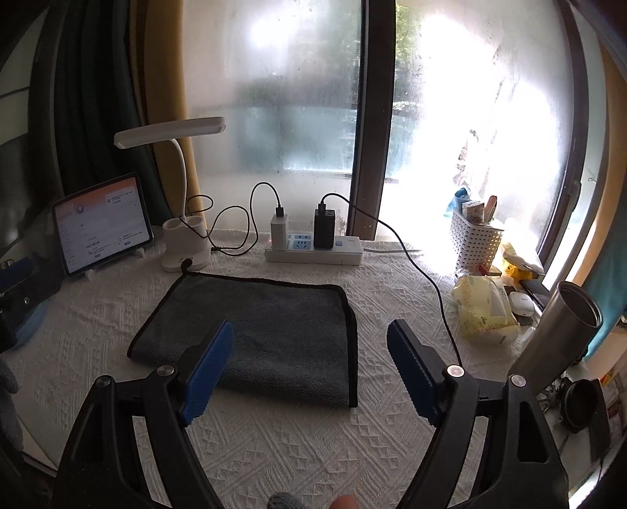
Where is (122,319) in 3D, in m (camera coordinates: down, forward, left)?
(0.105, 0.302, 0.314)

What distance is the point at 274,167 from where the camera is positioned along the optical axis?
0.61 metres

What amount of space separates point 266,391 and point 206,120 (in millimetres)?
340

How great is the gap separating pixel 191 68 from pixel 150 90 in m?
0.19

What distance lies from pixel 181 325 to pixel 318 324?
0.654 ft

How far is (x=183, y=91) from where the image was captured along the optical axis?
35.7cm

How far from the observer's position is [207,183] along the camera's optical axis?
0.63m

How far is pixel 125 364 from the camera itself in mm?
238

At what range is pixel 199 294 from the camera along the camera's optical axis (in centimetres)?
36.7

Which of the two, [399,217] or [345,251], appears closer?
[345,251]

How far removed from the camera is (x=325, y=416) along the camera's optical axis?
22.2cm

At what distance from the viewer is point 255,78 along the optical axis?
1.549ft

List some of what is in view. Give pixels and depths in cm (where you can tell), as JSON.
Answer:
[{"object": "yellow packet", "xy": [482, 309], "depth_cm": 29.0}, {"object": "steel tumbler", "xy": [560, 333]}, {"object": "white basket", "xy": [476, 243], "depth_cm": 39.7}]

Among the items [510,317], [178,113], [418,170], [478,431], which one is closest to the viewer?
[478,431]

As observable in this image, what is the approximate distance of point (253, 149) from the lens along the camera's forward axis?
581mm

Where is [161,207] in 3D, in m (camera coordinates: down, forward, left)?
(-0.121, 0.507, 0.366)

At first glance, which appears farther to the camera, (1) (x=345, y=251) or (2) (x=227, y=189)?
(2) (x=227, y=189)

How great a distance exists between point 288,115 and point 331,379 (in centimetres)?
57.4
